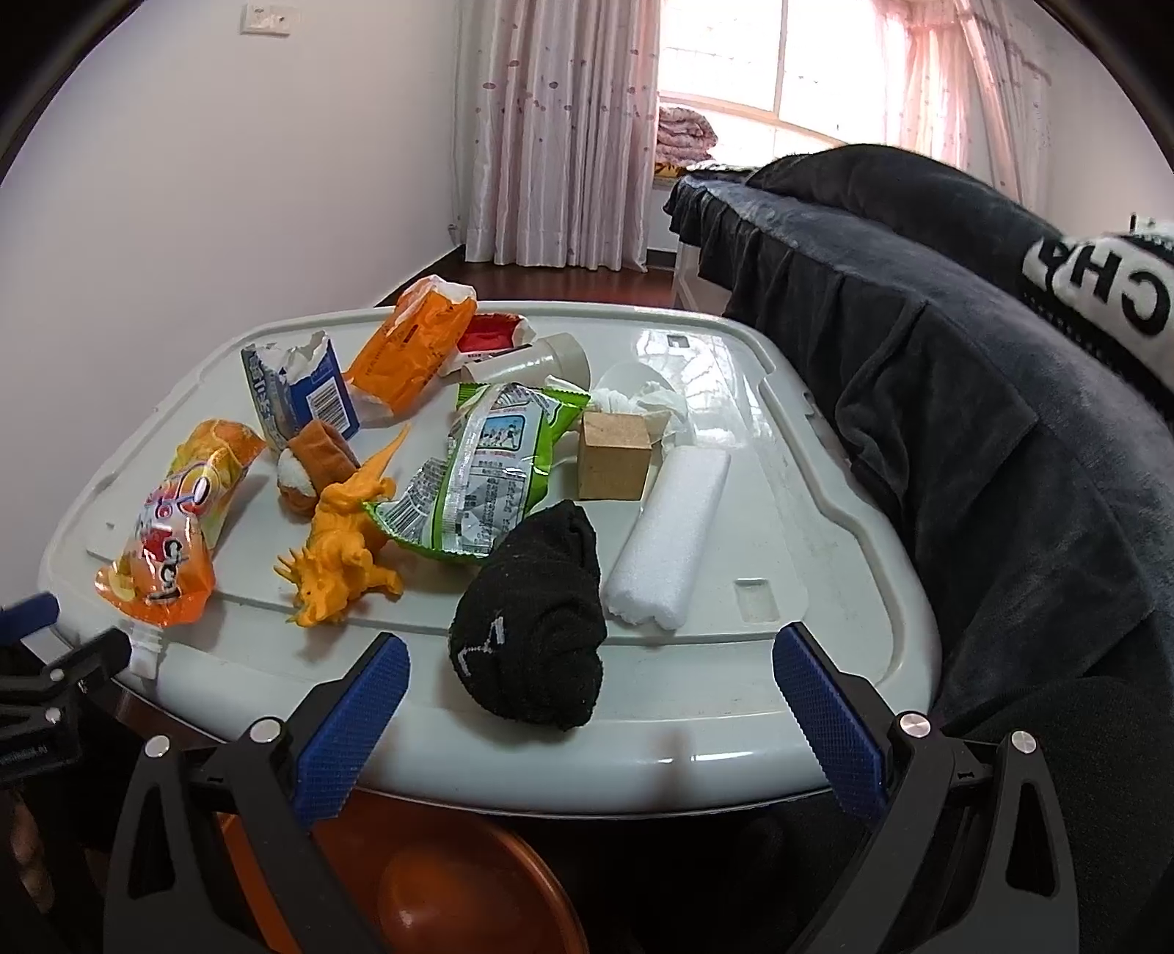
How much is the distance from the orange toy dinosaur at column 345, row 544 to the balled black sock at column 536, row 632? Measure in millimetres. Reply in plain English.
Measured in 3D, the distance from the orange toy dinosaur at column 345, row 544 to the balled black sock at column 536, row 632 is 95 mm.
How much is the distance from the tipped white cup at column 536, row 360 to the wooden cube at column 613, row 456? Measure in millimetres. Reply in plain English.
Measured in 3D, the distance from the tipped white cup at column 536, row 360 to the wooden cube at column 613, row 456 is 96 mm.
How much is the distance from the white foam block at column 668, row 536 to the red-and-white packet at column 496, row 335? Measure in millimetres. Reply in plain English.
Measured in 3D, the distance from the white foam block at column 668, row 536 to the red-and-white packet at column 496, row 335 is 229 mm.
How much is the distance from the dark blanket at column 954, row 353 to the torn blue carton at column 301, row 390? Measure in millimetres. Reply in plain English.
Measured in 3D, the distance from the dark blanket at column 954, row 353 to the torn blue carton at column 301, row 390 is 385 mm.
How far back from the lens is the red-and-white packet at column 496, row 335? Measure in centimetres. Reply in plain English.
The estimated depth of the red-and-white packet at column 496, row 335 from the camera is 33 cm.
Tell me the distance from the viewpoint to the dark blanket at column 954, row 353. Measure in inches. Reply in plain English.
In this image, the depth of the dark blanket at column 954, row 353 is roughly 7 in.
